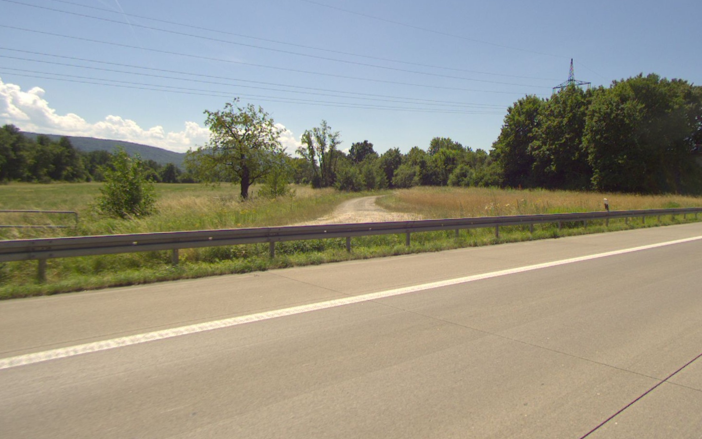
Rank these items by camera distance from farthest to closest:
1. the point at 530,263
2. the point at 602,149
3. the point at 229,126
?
the point at 602,149, the point at 229,126, the point at 530,263

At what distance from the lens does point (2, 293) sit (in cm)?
695

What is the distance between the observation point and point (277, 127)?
45.3 m

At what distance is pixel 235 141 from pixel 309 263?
33.5 m

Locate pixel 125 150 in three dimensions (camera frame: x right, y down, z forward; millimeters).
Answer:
(-8938, -2644, 19355)

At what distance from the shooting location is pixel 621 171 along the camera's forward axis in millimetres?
56679

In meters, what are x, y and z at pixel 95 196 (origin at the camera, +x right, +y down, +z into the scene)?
(-9.96, -0.87, 19.14)

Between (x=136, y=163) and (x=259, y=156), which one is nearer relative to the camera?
(x=136, y=163)

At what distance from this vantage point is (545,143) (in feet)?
228

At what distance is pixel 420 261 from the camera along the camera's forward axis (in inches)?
396

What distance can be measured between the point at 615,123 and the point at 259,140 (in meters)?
43.4

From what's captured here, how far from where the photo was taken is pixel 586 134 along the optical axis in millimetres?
65263

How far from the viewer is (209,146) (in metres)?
42.5

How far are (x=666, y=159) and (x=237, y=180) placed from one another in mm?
53937

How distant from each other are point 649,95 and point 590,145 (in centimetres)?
964

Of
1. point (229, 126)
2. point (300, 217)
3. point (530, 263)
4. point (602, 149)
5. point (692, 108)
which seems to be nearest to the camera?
point (530, 263)

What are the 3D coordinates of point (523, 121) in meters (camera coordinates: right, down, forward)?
(28.49, -15.55, 77.15)

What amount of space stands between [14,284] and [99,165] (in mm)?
13468

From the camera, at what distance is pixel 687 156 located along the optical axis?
55.6 meters

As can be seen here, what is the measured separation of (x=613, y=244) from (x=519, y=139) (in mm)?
69180

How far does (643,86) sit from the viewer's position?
5565 cm

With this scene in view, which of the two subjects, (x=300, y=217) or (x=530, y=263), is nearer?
(x=530, y=263)
